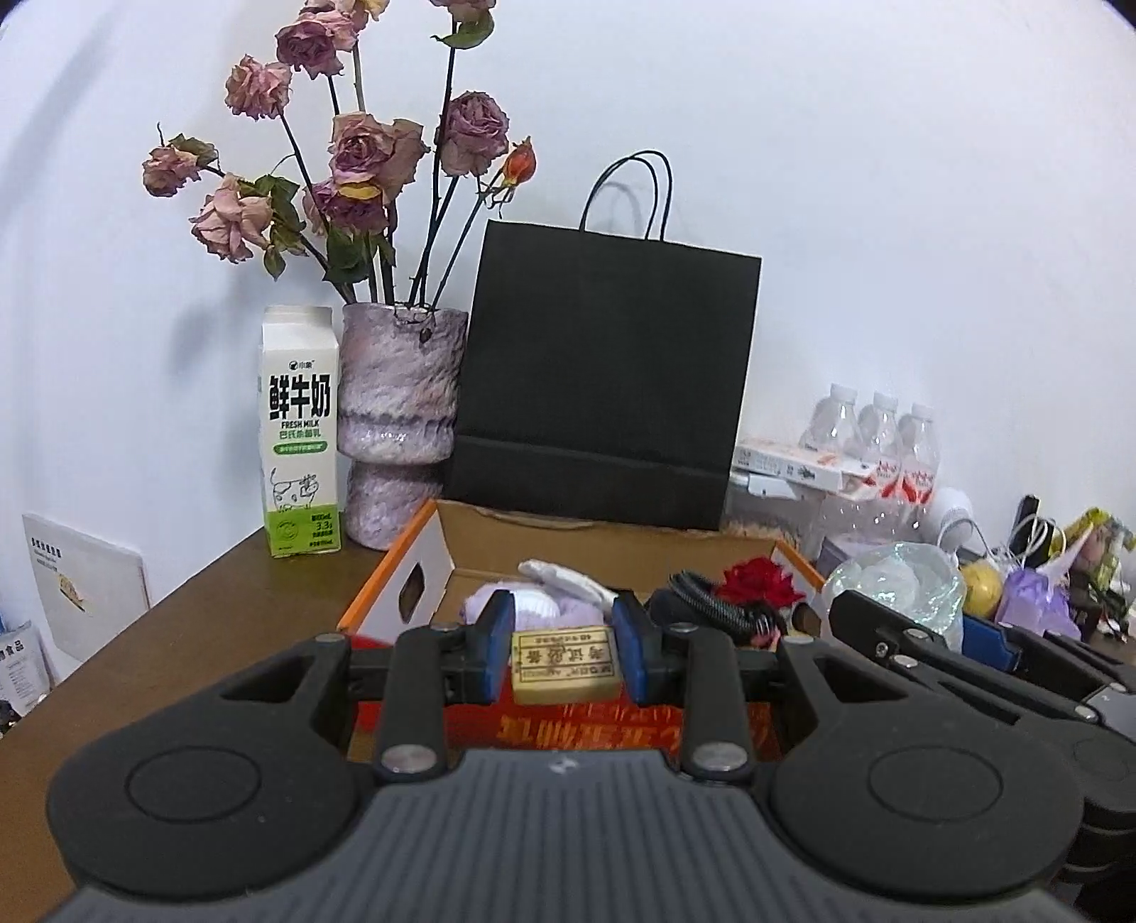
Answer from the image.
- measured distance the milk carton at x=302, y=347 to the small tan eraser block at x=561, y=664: 40.5 cm
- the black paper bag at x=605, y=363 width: 24.8 cm
